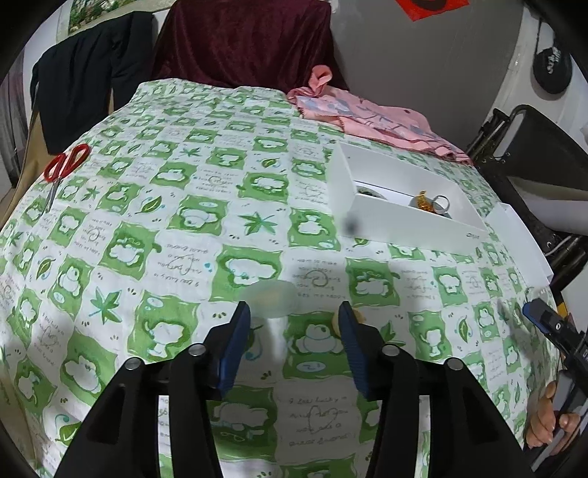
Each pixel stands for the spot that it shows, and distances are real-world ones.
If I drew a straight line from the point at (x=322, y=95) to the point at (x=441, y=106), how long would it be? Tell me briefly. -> Roughly 53.5 cm in a straight line.
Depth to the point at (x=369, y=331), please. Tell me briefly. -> It's 8.8 cm away.
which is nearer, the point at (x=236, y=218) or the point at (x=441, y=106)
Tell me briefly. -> Looks like the point at (x=236, y=218).
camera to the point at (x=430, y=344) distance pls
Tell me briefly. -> Roughly 14.0 cm from the viewpoint.
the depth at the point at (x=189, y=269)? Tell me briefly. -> About 13.9 cm.
